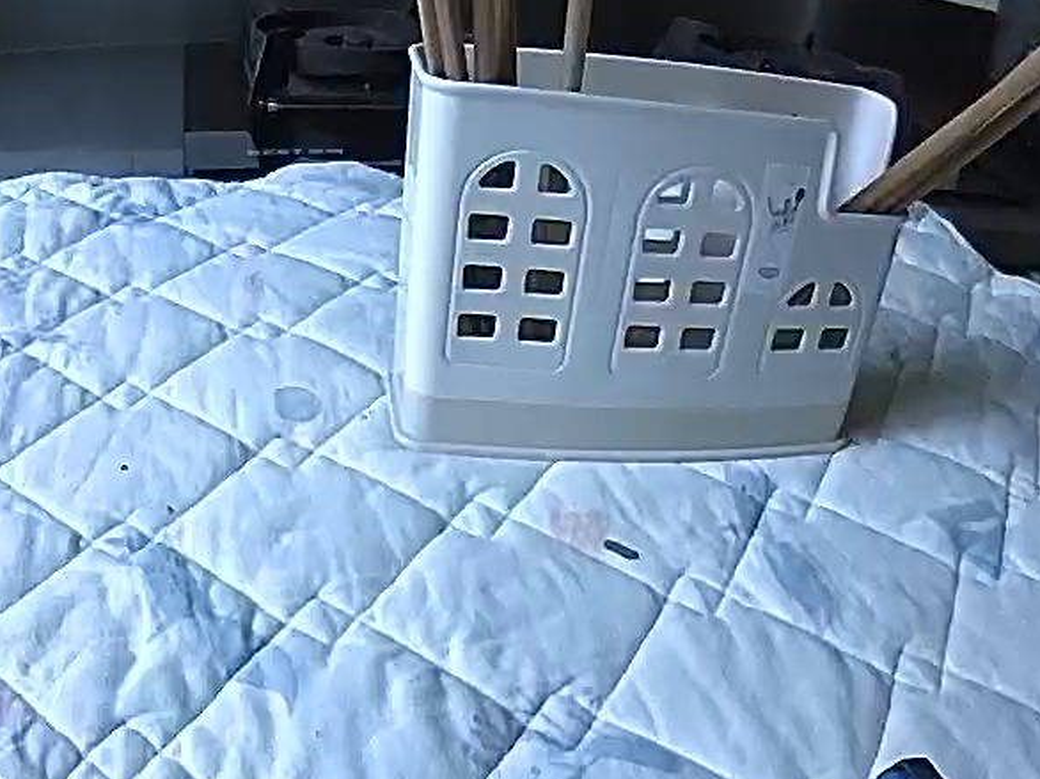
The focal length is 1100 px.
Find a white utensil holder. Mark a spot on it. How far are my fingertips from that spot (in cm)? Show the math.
Where the fingertips would meet: at (434, 751), depth ≈ 13.1 cm
White utensil holder: at (634, 265), depth ≈ 37.9 cm
Ahead = object depth - fingertip depth = 37.9 - 13.1 = 24.8 cm
Right of the fingertips ≈ 7.0 cm
Down from the fingertips ≈ -10.5 cm
Distance = √(ahead² + right² + down²) = √(24.8² + 7.0² + (-10.5)²) = 27.8 cm
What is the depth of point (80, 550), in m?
0.352
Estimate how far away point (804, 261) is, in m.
0.389
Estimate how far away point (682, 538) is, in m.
0.382
